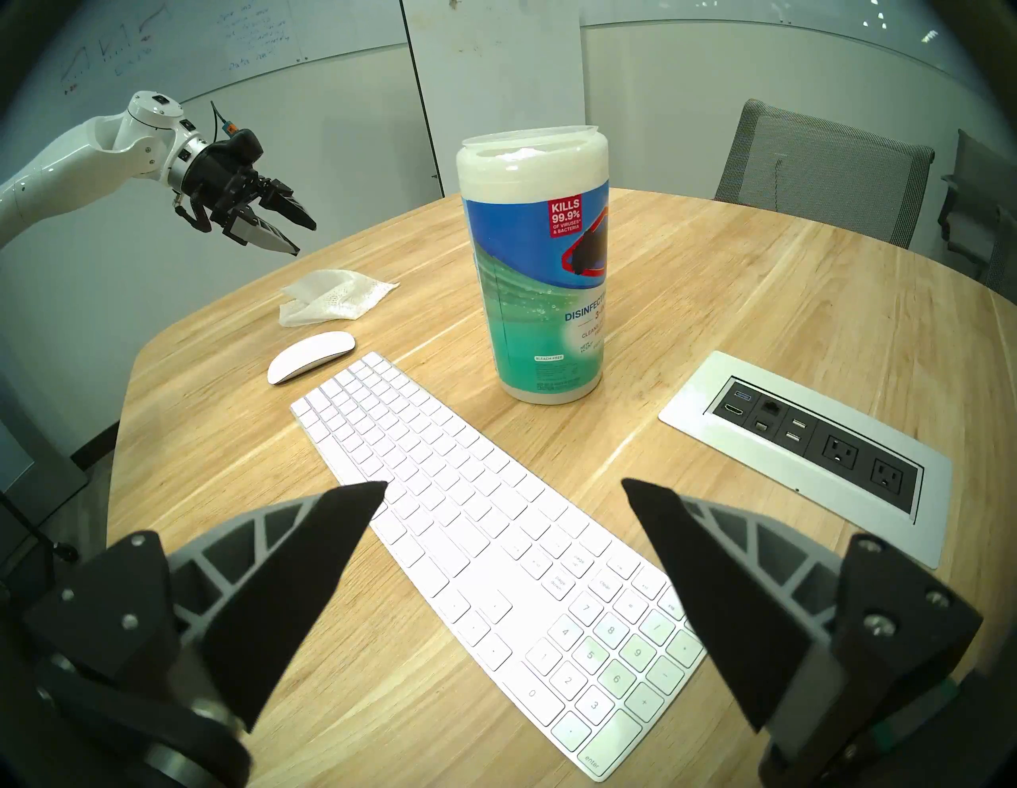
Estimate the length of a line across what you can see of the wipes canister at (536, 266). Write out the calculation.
Physical size ≈ 9.6 cm
Opposite edges: (477, 271), (605, 261)
Size in pixels = √((605 - 477)² + (271 - 261)²) = 128 px
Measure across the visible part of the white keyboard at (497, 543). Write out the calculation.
Physical size ≈ 11.4 cm
Opposite edges: (432, 607), (553, 490)
Size in pixels = √((553 - 432)² + (607 - 490)²) = 168 px
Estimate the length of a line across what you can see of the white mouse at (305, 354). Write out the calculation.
Physical size ≈ 11.1 cm
Opposite edges: (267, 372), (350, 334)
Size in pixels = √((350 - 267)² + (372 - 334)²) = 91 px
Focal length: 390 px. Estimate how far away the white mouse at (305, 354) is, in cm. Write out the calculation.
Depth = focal length × physical size / size in pixels = 390 × 11.1 / 91 = 47.6 cm
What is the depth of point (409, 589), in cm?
25.0
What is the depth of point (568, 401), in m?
0.356
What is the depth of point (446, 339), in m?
0.464
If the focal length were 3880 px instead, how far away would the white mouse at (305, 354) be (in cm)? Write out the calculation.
Depth = focal length × physical size / size in pixels = 3880 × 11.1 / 91 = 473.3 cm
